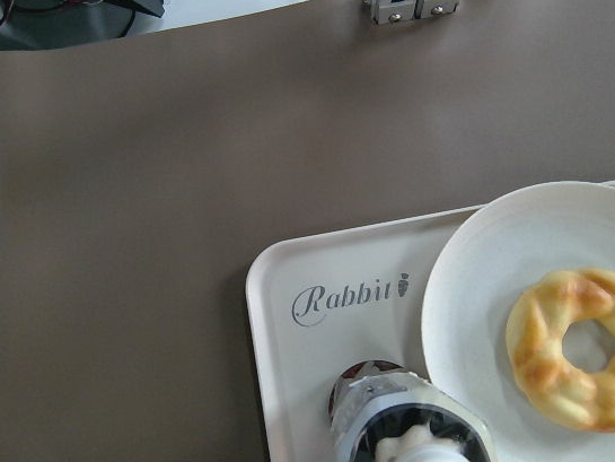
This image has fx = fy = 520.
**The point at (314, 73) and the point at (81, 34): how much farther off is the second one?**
14.1 centimeters

